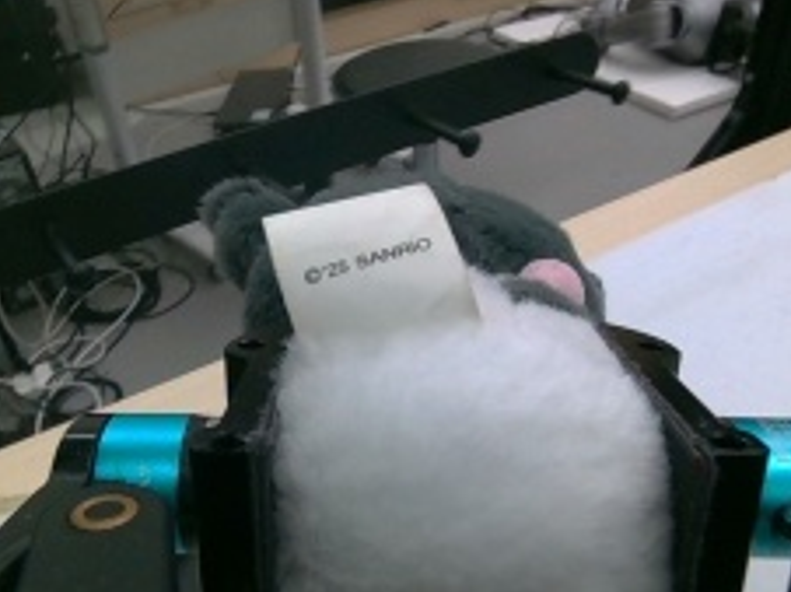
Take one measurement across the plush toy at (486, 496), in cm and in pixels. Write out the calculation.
Physical span: about 4.0 cm
Opposite edges: (278, 456), (666, 531)
Apparent span = sqrt((666 - 278)^2 + (531 - 456)^2) = 395 px
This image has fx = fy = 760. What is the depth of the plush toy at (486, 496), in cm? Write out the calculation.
Distance from the camera = focal length * physical span / apparent span = 760 * 4.0 / 395 = 7.7 cm
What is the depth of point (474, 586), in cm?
7.2
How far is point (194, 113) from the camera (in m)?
2.373
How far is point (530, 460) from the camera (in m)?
0.073
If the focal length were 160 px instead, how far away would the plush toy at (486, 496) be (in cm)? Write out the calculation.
Distance from the camera = focal length * physical span / apparent span = 160 * 4.0 / 395 = 1.6 cm
